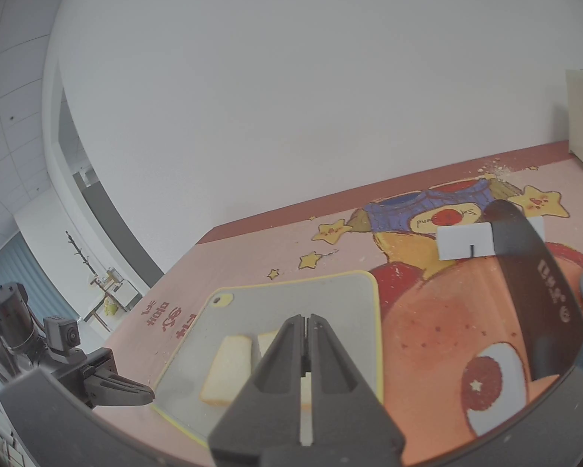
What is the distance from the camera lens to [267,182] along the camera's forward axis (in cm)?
48.0

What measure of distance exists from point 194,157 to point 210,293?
42.1cm

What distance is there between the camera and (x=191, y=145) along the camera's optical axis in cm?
50.2

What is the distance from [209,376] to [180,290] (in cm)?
26.0

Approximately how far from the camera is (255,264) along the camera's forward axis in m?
0.329

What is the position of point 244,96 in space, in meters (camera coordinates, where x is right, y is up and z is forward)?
(-0.111, 0.305, 0.366)

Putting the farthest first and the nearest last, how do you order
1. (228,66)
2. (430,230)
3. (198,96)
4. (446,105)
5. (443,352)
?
(198,96)
(228,66)
(446,105)
(430,230)
(443,352)

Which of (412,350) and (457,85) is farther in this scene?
(457,85)

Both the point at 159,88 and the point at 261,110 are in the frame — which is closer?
the point at 261,110

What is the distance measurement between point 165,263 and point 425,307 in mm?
1312

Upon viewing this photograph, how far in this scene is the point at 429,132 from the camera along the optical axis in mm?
275

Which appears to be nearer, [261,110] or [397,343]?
[397,343]

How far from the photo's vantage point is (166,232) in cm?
85.4

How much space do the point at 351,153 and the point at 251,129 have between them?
0.779ft

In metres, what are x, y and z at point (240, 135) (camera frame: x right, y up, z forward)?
(-0.128, 0.237, 0.428)

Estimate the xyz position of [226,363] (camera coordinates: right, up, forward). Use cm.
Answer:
(-6.6, -13.0, 16.8)

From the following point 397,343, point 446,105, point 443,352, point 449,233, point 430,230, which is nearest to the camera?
point 443,352

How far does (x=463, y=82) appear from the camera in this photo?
0.194 meters

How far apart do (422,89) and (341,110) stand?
0.523 ft

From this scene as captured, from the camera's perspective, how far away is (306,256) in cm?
28.1

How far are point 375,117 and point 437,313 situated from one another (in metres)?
0.338

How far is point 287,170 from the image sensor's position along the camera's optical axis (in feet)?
1.440

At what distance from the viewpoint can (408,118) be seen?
0.277 metres
